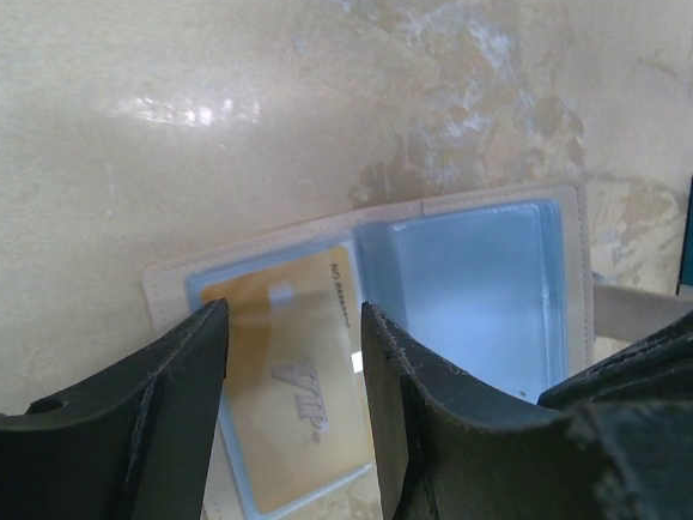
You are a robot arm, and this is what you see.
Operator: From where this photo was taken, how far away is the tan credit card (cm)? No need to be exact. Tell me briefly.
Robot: Along the camera's viewing axis, the tan credit card is 17 centimeters out.
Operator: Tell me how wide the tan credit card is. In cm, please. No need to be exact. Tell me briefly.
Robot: To fit around the tan credit card, the fingers should spread 5 centimeters.
